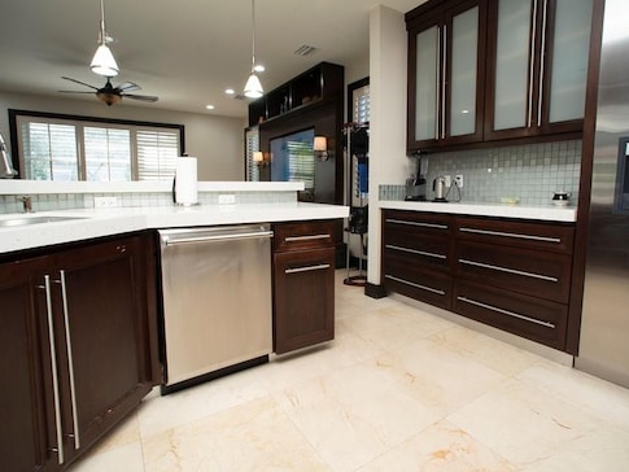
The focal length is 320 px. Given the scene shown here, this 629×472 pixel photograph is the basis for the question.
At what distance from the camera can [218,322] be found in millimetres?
1765

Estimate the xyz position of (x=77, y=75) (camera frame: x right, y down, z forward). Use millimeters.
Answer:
(-3777, -2555, 5005)

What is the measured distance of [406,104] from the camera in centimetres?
312

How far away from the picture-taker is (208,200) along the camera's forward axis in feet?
7.42

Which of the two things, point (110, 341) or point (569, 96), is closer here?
point (110, 341)

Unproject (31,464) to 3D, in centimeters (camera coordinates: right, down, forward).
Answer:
(-90, 72, 106)

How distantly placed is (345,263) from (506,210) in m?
2.60

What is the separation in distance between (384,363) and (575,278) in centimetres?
122

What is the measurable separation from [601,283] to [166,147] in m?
7.75

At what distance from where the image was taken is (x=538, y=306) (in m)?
2.08

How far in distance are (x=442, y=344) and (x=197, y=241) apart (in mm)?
1778

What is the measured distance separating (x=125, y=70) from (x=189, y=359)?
4.96 meters

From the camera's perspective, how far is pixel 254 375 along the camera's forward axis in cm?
192

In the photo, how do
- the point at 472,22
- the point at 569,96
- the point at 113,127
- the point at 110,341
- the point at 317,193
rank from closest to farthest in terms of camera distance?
the point at 110,341 → the point at 569,96 → the point at 472,22 → the point at 317,193 → the point at 113,127

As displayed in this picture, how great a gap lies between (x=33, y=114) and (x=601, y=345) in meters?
8.50

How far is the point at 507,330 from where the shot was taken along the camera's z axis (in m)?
2.26

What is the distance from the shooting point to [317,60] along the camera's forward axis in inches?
168

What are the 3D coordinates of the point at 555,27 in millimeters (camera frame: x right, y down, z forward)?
(1581, -1370, 2072)

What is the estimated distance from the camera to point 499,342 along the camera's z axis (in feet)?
7.60

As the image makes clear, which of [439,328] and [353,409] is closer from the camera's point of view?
[353,409]

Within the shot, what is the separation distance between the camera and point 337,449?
1.39 meters

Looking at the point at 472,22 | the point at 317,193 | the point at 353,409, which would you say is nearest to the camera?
the point at 353,409

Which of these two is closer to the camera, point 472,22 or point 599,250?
point 599,250
